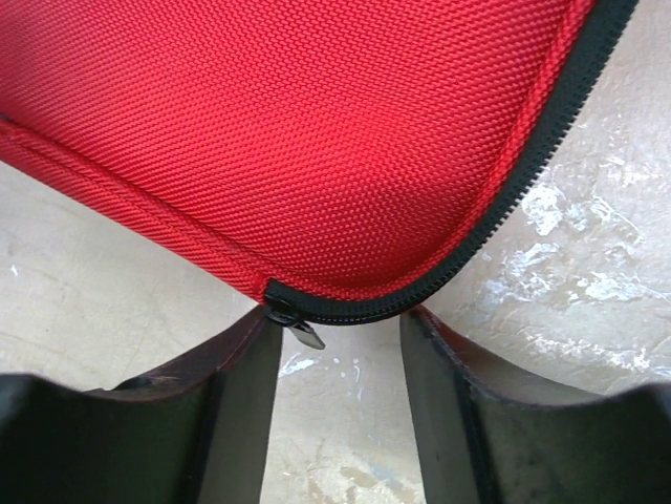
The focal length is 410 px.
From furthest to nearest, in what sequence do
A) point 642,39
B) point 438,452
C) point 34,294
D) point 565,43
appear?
point 34,294
point 642,39
point 565,43
point 438,452

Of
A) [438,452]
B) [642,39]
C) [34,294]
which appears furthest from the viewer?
[34,294]

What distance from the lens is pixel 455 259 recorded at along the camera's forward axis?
142mm

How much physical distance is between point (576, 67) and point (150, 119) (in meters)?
0.148

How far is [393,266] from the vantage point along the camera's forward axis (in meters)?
0.145

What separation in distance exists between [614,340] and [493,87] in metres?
0.120

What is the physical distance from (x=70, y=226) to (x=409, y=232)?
0.211m

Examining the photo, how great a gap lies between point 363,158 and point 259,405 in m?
0.088

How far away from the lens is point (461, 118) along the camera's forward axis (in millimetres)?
141

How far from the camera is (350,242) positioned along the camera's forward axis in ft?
0.477

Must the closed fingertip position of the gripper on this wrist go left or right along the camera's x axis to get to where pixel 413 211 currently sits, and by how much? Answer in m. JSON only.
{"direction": "right", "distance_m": 0.026}

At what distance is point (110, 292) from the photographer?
0.789 feet

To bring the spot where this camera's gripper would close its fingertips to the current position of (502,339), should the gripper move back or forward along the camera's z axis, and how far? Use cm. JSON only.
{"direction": "forward", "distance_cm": 3.9}

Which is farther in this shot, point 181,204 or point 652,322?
point 652,322

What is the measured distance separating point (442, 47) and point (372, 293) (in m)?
0.089

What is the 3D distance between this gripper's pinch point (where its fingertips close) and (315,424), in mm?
97

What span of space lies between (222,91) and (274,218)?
2.03 inches

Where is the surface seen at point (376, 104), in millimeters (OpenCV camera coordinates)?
(12, -55, 147)

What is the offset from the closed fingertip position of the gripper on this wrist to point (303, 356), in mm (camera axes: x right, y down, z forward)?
(-19, 33, 64)

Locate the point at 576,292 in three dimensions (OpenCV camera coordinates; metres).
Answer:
(0.101, 0.015, 0.178)

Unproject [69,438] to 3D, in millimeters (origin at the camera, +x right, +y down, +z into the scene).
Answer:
(-27, 18, 40)

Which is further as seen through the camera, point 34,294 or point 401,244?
point 34,294

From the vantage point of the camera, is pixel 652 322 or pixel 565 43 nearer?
pixel 565 43

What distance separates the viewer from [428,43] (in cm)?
14.4

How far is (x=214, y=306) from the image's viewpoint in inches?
8.82

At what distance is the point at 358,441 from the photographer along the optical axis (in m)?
0.210

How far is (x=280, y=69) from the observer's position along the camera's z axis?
15.1 centimetres
